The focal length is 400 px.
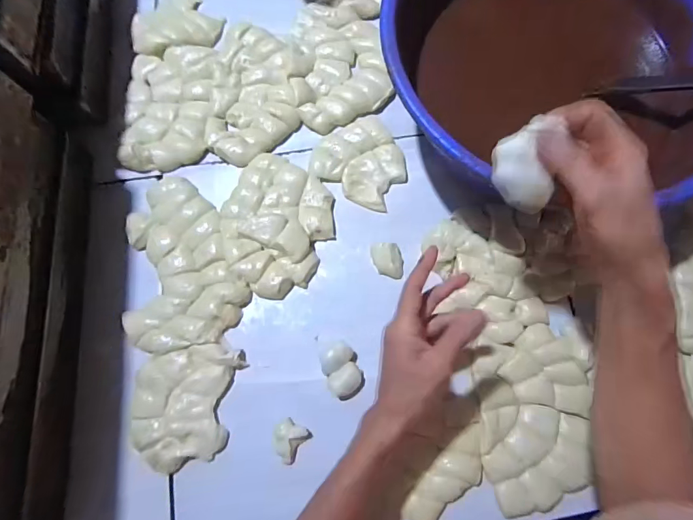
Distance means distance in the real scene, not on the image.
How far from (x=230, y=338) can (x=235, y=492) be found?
0.565 feet

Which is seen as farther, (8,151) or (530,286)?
(530,286)

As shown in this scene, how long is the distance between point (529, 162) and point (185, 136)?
451 mm

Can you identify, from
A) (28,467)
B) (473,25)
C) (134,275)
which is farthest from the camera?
(473,25)

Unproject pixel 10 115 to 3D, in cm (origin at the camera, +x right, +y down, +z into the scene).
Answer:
(-32.5, -14.1, 42.8)

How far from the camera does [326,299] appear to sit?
1.675ft

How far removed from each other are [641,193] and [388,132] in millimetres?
344

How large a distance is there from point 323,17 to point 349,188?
0.866 feet

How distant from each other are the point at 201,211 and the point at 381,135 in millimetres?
255

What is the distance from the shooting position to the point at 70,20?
52.1 centimetres

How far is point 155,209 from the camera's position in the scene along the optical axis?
0.534 m

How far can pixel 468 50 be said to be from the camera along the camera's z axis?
0.665 metres

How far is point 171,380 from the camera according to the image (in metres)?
0.474

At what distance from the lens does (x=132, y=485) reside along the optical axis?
453 mm

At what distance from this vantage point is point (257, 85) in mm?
564

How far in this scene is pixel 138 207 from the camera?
0.543 m

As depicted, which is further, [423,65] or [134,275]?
[423,65]

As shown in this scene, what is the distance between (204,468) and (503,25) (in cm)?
75.8

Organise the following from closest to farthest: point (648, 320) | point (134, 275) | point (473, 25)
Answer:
1. point (648, 320)
2. point (134, 275)
3. point (473, 25)

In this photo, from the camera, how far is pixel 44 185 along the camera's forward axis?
469mm

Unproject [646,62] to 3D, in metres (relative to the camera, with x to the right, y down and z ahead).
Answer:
(0.419, -0.275, 0.512)

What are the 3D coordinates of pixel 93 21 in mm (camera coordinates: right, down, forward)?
(-334, -318, 571)

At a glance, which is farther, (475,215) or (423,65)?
(423,65)
